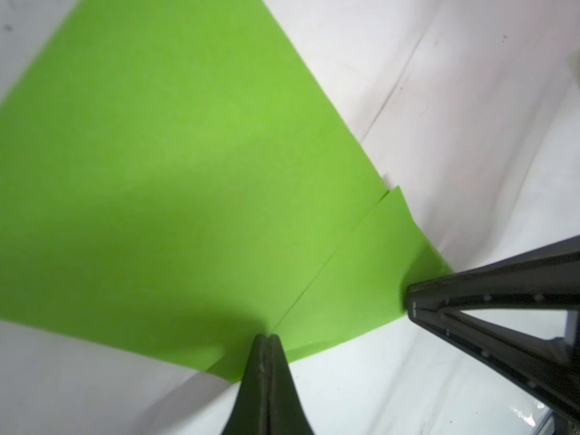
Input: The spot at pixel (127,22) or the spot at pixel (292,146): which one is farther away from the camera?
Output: Probably the spot at pixel (292,146).
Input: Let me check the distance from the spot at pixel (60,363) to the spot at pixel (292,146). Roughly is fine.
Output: I get 97 mm.
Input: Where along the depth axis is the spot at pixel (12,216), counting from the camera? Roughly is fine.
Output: Around 56 mm.
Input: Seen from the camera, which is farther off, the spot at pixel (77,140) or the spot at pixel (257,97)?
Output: It's the spot at pixel (257,97).
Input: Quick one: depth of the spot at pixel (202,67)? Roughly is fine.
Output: Roughly 72 mm.
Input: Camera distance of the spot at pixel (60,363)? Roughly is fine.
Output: I'd estimate 66 mm.
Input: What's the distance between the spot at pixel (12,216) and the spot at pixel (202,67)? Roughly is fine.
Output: The distance is about 64 mm.
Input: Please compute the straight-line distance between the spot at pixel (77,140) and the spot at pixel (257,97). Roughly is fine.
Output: Just about 54 mm.
